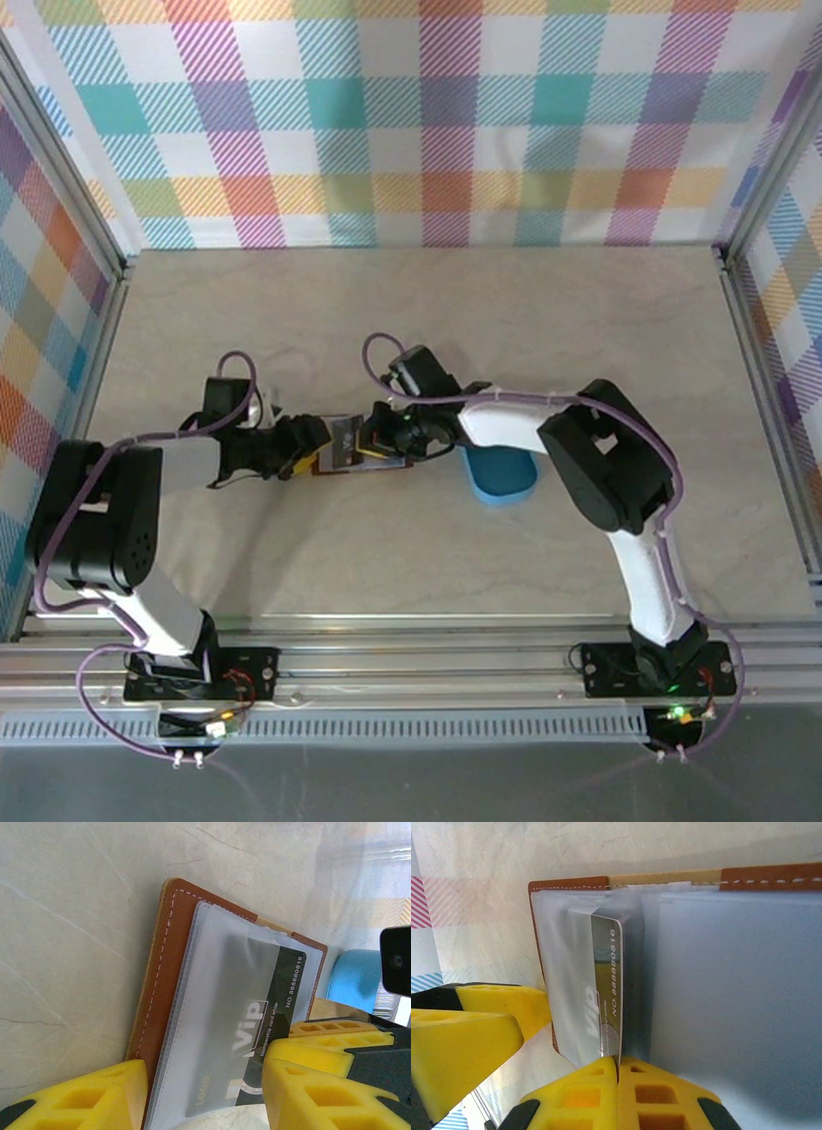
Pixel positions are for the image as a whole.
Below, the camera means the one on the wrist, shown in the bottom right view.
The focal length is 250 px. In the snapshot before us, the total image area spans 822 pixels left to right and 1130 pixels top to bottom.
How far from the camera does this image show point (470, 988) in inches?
6.13

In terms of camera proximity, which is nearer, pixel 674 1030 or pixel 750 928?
pixel 750 928

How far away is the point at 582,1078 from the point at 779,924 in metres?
0.068

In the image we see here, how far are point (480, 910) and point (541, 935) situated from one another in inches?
5.19

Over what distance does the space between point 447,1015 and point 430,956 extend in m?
0.471

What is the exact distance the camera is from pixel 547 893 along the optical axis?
0.397 feet

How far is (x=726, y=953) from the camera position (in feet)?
0.238

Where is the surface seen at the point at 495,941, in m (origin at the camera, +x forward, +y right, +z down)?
(0.210, -0.099, -0.029)

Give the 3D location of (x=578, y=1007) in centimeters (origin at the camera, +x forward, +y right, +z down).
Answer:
(11.2, -1.6, 1.3)

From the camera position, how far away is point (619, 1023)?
8.8 centimetres

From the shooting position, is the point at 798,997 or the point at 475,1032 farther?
the point at 475,1032

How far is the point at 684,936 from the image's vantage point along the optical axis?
79 mm

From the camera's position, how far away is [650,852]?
0.085 metres

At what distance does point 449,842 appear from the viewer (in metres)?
0.243

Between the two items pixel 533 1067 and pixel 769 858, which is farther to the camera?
pixel 533 1067

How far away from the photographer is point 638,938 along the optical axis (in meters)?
0.086

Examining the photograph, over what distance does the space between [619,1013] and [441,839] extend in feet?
0.973

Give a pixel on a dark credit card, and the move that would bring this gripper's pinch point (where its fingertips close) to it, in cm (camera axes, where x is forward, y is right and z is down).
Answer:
(607,969), offset (-0.7, -0.4, -3.7)
